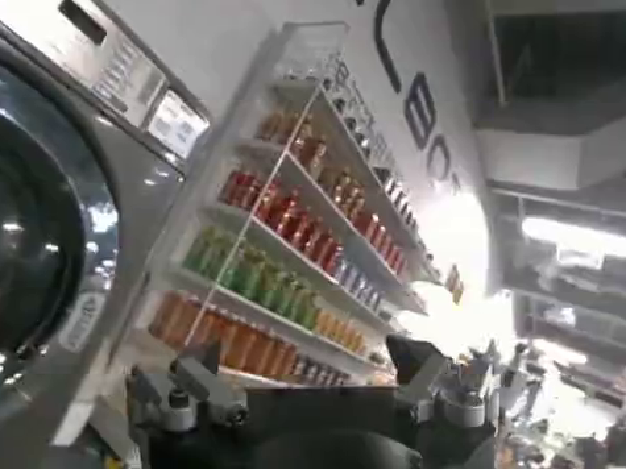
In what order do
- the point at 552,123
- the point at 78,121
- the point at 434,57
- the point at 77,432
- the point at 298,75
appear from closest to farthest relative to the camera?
the point at 78,121, the point at 77,432, the point at 298,75, the point at 434,57, the point at 552,123

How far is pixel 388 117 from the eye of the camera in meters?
3.324

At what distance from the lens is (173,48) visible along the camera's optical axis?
174.1 cm

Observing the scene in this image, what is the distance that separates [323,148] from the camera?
2.229 m

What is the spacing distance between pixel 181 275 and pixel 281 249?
1.689 feet

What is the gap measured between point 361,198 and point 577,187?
3761 millimetres

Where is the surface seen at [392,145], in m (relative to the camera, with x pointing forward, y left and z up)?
(3.513, -0.619, 0.700)

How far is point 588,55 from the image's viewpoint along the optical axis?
181.29 inches

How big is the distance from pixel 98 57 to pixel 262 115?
154.9cm

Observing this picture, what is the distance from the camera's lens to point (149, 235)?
82.0 cm

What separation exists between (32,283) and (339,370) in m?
2.829

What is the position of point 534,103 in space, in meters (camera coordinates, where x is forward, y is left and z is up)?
(4.836, -2.370, 1.403)

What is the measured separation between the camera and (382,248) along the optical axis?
315.1 cm

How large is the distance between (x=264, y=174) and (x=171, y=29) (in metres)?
0.700

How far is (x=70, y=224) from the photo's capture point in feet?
2.255

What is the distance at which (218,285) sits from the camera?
184.2 centimetres

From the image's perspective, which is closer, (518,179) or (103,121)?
(103,121)

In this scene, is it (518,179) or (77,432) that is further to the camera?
(518,179)

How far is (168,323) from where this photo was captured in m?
1.876

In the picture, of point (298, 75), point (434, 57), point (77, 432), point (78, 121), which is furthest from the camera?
point (434, 57)

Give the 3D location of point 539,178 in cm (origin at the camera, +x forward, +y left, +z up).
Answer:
(542.2, -272.8, 67.1)

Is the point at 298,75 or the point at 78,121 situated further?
the point at 298,75

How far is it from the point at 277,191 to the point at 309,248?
16.53 inches
